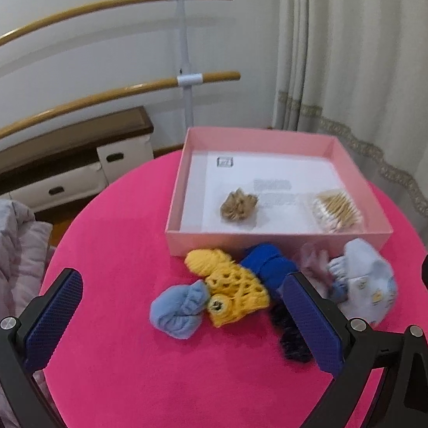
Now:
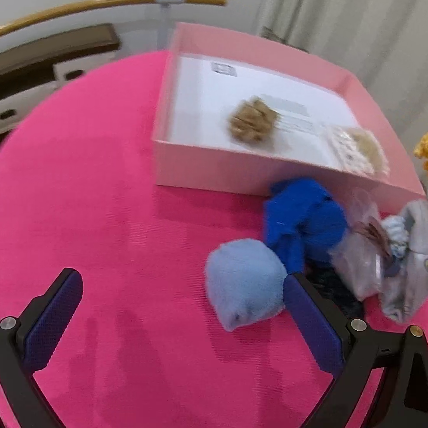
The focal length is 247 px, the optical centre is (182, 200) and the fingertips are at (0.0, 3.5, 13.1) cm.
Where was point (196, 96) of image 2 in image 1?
[200, 188]
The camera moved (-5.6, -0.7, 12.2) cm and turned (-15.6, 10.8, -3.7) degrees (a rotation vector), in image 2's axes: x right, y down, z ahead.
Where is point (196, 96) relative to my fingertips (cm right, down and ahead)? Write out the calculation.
In image 1: (200, 188)
Lens distortion: small
Without the rotation = (200, 188) rotated by (15.6, -10.8, 3.7) degrees = (156, 117)
Shift in x = 156 − 196 = -40 px
Pixels from centre = 156 − 182 = -26 px
Depth = (focal length × move right − pixels from centre × move ahead) / shift = (247 × (-5.6) − (-26) × 12.2) / (-40) = (-1383.2 − (-317.2)) / (-40) = -1066 / (-40) = 26.6 cm
Right of the camera ≈ 1.6 cm
Down from the camera ≈ -12.0 cm
Offset = (right, down, depth) − fingertips = (1.6, -12.0, 26.6) − (0.0, 3.5, 13.1) = (1.6, -15.5, 13.5) cm
Between the fingers? no
